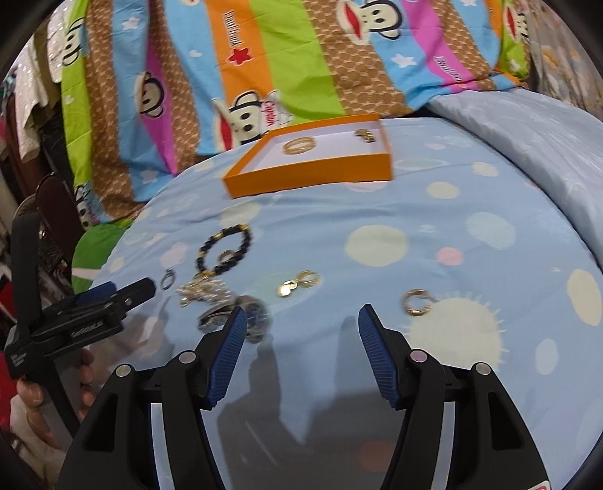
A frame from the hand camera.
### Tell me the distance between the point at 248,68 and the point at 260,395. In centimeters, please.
67.7 centimeters

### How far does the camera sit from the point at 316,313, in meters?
0.147 meters

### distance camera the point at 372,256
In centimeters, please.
16.6 centimeters

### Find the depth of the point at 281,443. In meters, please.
0.094 meters

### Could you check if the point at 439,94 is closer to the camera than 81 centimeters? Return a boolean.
True

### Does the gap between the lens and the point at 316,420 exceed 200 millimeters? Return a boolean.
False

